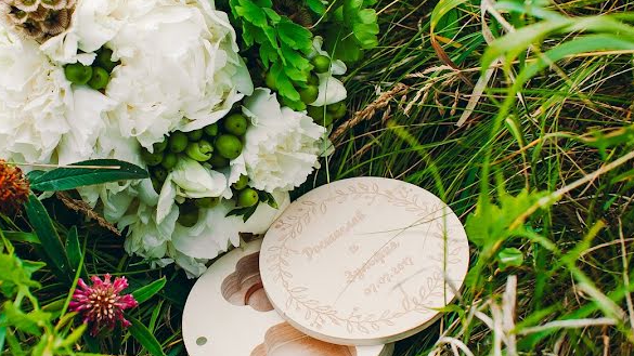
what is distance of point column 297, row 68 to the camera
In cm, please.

roughly 48.9 centimetres

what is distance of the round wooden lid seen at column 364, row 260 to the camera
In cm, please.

roughly 51.5 centimetres

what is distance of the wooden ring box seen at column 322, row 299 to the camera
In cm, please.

roughly 50.4 centimetres

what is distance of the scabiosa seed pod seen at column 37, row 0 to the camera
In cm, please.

roughly 44.5 centimetres

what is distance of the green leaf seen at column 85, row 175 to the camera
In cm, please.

roughly 47.3 centimetres

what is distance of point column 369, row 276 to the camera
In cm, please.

roughly 50.8 centimetres

